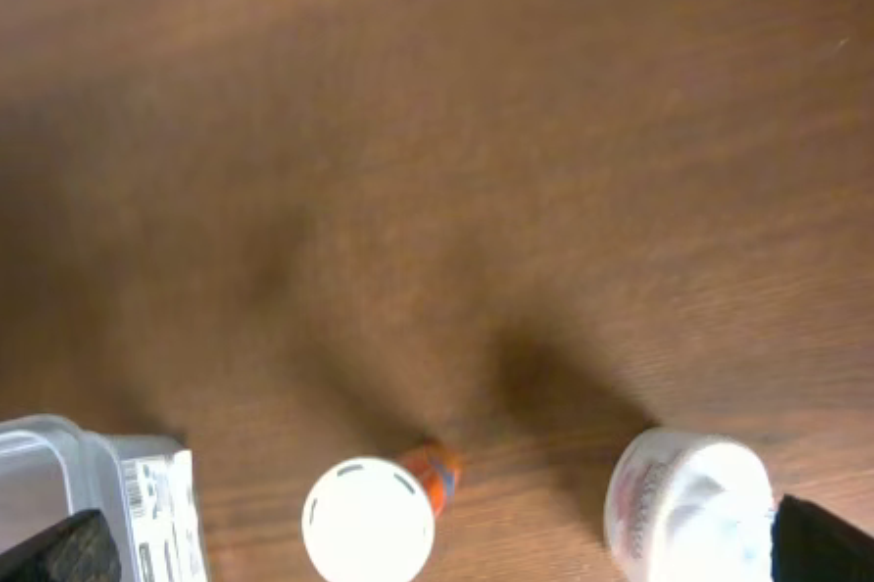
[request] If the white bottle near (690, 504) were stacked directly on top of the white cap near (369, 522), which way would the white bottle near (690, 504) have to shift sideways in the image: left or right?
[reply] Left.
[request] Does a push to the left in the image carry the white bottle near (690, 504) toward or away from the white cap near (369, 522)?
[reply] Toward.
